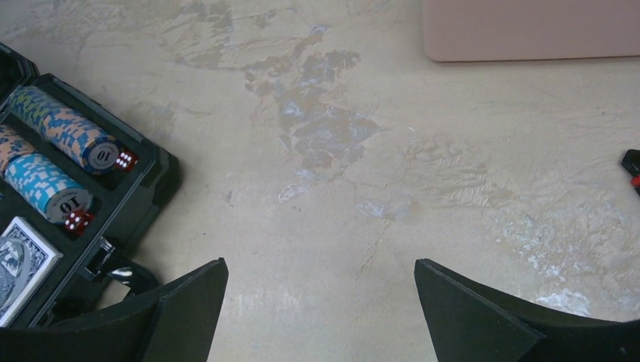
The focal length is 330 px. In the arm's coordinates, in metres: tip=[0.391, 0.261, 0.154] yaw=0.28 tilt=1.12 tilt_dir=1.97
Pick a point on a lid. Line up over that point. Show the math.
Lid: pixel (19, 69)
Going straight down, the gripper lands at: (362, 286)
Error right in the picture ≈ -0.355 m
Error up in the picture ≈ 0.232 m
Picture right, in the arm's axes = (cos(yaw), sin(yaw)) = (cos(0.28), sin(0.28)) = (0.961, 0.276)
Picture up, in the arm's axes = (-sin(yaw), cos(yaw)) = (-0.276, 0.961)
Move = error right × picture right + error up × picture up = -0.355 × (0.961, 0.276) + 0.232 × (-0.276, 0.961) = (-0.405, 0.125) m
Target = tip + move = (0.391, 0.261) + (-0.405, 0.125) = (-0.014, 0.386) m
Distance to move = √((-0.405)² + 0.125²) = 0.424 m
Already lined up (within 0.02 m)? 0.424 ≥ 0.02, so no
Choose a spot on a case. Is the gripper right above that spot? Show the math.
Case: pixel (132, 195)
Going straight down, the gripper lands at: (362, 286)
Error right in the picture ≈ -0.192 m
Error up in the picture ≈ 0.078 m
Picture right, in the arm's axes = (cos(yaw), sin(yaw)) = (cos(0.28), sin(0.28)) = (0.961, 0.276)
Picture up, in the arm's axes = (-sin(yaw), cos(yaw)) = (-0.276, 0.961)
Move = error right × picture right + error up × picture up = -0.192 × (0.961, 0.276) + 0.078 × (-0.276, 0.961) = (-0.206, 0.022) m
Target = tip + move = (0.391, 0.261) + (-0.206, 0.022) = (0.185, 0.283) m
Distance to move = √((-0.206)² + 0.022²) = 0.207 m
Lined up (within 0.02 m)? 0.207 ≥ 0.02, so no
